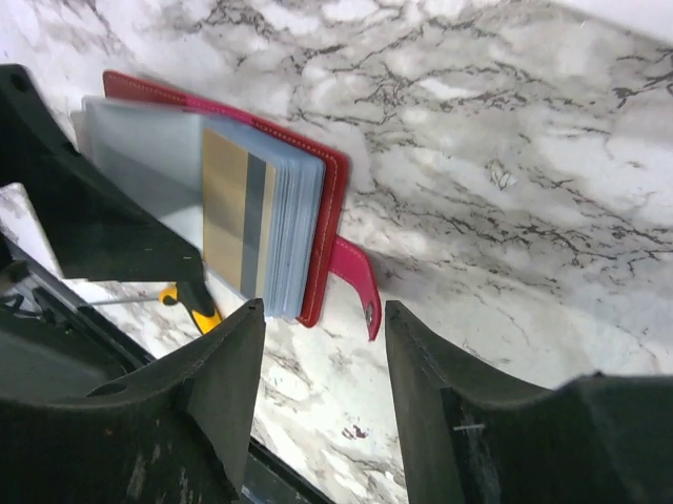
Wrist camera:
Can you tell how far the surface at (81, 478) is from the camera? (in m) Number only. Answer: 0.050
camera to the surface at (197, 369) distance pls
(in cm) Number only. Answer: 8.5
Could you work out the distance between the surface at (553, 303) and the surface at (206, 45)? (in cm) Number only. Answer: 19.9
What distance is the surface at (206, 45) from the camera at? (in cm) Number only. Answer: 20.4
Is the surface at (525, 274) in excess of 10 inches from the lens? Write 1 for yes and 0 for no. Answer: 0
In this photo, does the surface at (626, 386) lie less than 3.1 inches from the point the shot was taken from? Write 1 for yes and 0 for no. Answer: 1
